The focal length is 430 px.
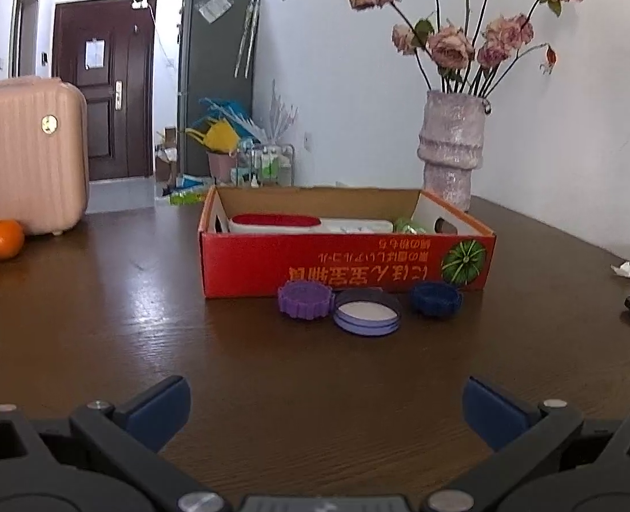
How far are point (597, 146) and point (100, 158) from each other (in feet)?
15.67

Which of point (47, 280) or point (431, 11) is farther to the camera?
point (431, 11)

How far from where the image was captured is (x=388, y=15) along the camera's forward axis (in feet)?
4.44

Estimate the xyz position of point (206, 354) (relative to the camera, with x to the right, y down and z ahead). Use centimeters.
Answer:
(-9.1, 8.1, 34.3)

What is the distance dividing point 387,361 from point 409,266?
0.14 metres

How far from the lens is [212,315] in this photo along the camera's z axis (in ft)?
1.32

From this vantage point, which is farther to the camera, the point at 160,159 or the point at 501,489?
the point at 160,159

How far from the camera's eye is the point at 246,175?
2.42 meters

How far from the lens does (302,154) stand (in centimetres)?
223.0

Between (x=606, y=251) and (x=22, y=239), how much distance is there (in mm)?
989

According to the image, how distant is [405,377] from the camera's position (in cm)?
32.6

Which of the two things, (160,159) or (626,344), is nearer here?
(626,344)

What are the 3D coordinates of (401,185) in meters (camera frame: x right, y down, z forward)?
(0.290, -0.241, 1.414)

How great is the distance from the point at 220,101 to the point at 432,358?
2850 millimetres

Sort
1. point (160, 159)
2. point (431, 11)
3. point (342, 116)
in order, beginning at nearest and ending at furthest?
1. point (431, 11)
2. point (342, 116)
3. point (160, 159)

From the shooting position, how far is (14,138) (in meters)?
0.50

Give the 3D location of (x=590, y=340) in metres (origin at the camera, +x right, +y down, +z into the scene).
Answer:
(0.295, 0.088, 0.381)

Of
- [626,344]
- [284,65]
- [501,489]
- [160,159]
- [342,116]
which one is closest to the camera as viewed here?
[501,489]

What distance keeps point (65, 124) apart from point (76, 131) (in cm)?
2.5

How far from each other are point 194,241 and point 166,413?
498mm

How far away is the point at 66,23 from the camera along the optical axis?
11.806ft

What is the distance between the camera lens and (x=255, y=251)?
0.42 m

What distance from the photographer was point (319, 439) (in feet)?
0.85
